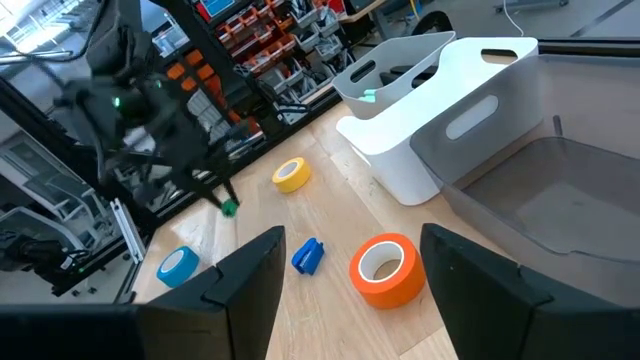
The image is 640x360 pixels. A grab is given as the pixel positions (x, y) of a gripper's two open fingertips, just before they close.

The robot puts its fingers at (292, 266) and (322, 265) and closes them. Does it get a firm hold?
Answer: Yes

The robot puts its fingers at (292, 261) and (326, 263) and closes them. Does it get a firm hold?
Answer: Yes

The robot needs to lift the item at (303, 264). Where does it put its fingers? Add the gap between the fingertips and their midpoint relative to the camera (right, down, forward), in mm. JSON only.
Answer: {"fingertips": [[290, 288], [328, 231]], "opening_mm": 80, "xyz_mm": [-12, 86, 365]}

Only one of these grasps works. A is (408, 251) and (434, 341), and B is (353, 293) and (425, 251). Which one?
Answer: B

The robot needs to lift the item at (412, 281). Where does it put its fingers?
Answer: [[351, 300], [428, 246]]

